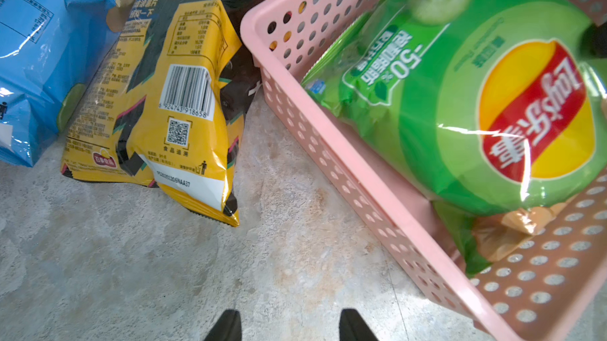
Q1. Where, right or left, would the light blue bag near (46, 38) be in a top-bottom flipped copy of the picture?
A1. left

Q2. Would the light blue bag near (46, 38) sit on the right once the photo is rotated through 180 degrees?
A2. yes

